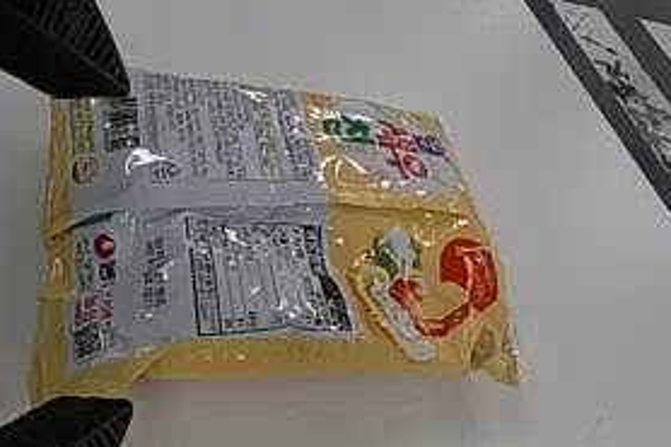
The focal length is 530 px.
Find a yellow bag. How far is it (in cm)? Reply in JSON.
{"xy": [269, 240], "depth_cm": 22.9}
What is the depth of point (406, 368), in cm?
23.7
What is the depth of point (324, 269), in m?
0.24
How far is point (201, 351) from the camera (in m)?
0.20
